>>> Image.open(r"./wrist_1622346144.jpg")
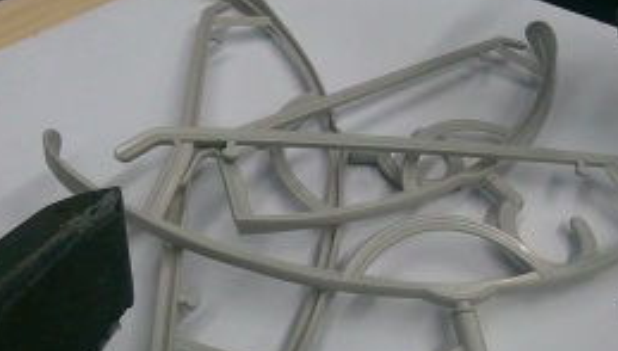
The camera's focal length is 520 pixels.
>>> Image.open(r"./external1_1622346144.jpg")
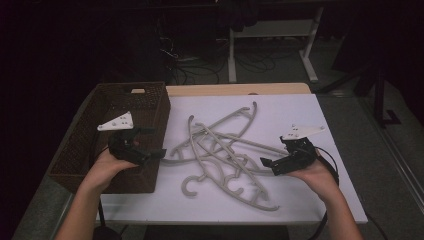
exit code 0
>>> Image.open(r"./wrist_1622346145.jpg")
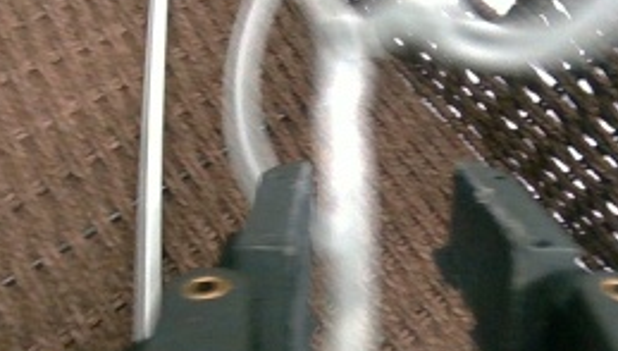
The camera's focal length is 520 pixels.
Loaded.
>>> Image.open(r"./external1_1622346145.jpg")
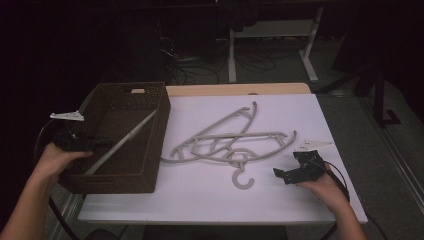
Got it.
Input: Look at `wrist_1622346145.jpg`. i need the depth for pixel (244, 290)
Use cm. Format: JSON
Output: {"result_cm": 7.0}
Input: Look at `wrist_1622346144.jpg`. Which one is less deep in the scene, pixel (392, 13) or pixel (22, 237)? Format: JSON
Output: {"result": "pixel (22, 237)"}
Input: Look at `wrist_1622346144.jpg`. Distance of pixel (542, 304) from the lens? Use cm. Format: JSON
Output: {"result_cm": 28.8}
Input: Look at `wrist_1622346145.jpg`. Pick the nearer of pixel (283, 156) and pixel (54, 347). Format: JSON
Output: {"result": "pixel (54, 347)"}
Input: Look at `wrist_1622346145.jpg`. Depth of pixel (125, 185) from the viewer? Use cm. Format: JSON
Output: {"result_cm": 21.5}
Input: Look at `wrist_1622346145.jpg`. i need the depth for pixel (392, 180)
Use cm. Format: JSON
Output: {"result_cm": 23.6}
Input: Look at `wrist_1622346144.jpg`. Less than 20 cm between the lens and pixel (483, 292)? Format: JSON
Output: {"result": false}
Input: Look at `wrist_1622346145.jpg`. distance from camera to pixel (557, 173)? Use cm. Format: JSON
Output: {"result_cm": 21.7}
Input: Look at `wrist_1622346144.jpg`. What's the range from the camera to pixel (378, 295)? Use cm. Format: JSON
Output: {"result_cm": 27.1}
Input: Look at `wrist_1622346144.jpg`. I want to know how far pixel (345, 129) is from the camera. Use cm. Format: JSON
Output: {"result_cm": 37.6}
